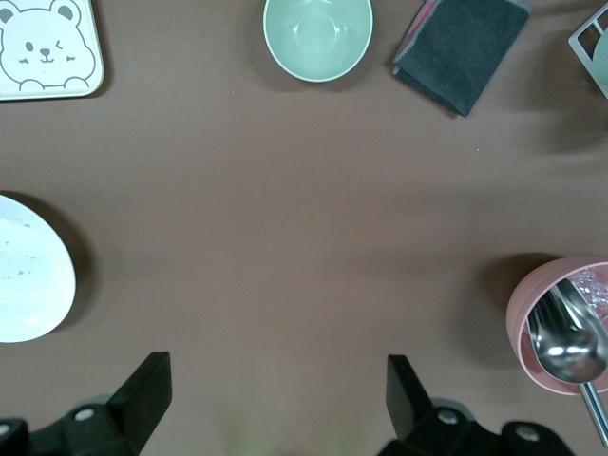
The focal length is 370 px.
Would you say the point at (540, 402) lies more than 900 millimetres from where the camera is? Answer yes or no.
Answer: no
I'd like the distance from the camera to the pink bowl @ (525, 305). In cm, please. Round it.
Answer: 48
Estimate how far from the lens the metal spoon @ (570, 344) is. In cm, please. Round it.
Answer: 51
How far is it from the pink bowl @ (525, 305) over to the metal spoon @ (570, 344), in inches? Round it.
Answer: 4
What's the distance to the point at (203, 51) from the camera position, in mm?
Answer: 456
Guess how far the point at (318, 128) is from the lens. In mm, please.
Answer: 485
